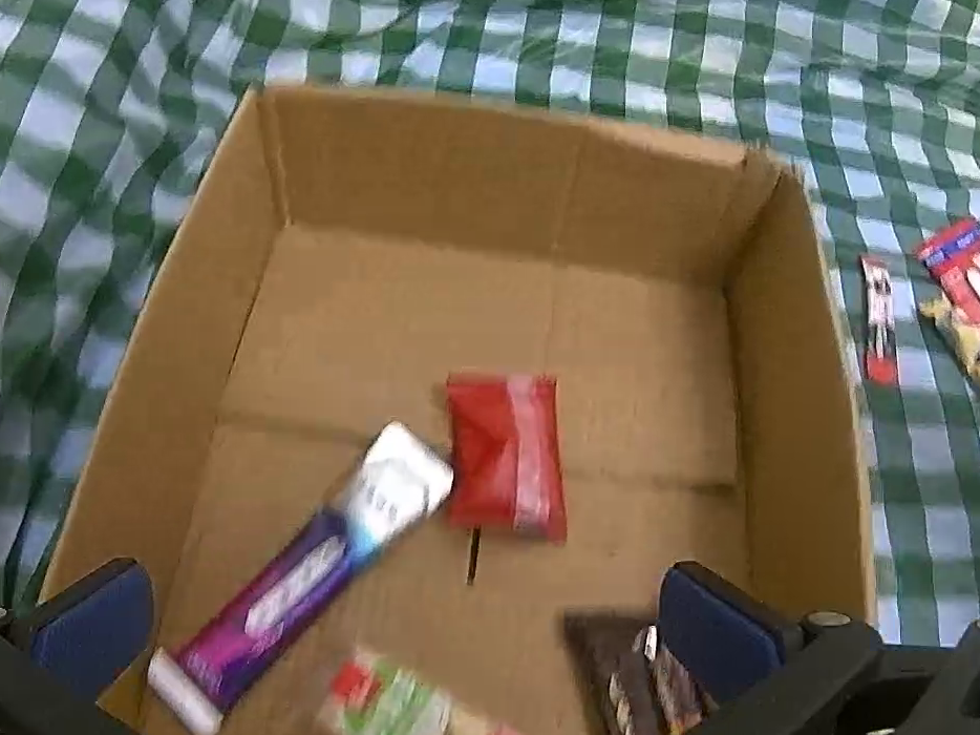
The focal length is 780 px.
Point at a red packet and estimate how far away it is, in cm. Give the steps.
Location: (505, 457)
Opposite edges: (504, 375), (507, 537)
Size in the image = √((507 − 504)² + (537 − 375)²) = 162 px
Actual size ≈ 7.7 cm
Distance = focal length × actual size ÷ size in the image = 780 × 7.7 ÷ 162 = 37.1 cm
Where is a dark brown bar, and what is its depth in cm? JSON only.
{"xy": [629, 686], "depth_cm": 29.3}
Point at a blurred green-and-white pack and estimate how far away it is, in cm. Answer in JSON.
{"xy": [434, 722], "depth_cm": 27.5}
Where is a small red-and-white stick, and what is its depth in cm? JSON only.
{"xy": [877, 317], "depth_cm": 44.2}
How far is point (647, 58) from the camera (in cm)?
56.3
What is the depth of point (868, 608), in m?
0.23
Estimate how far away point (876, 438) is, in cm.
40.1
